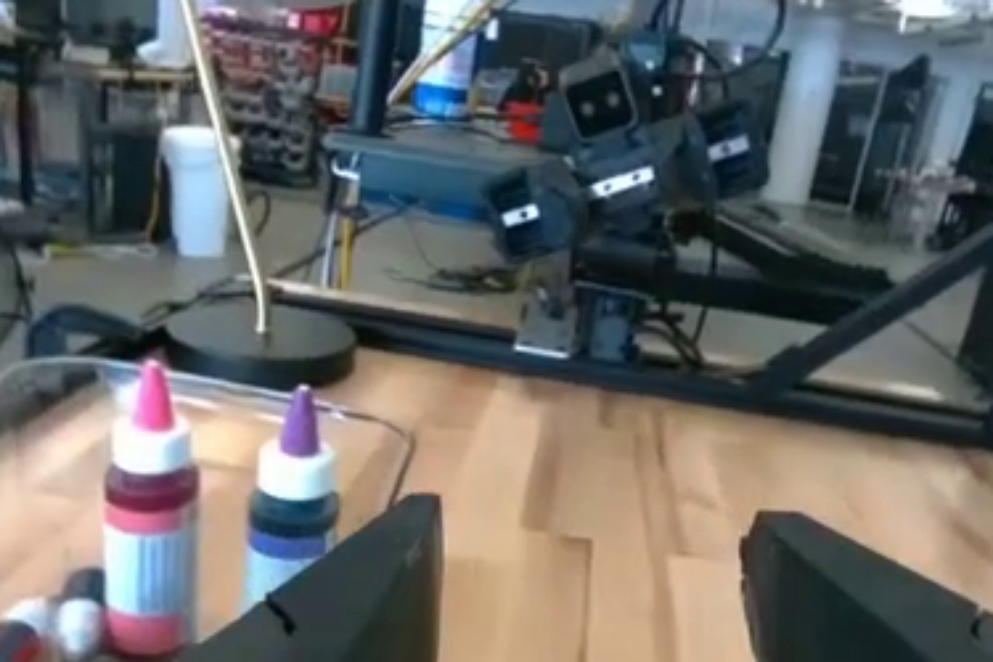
How far apart are the fingertips and the bottle at (x=149, y=480)?
Answer:
268 mm.
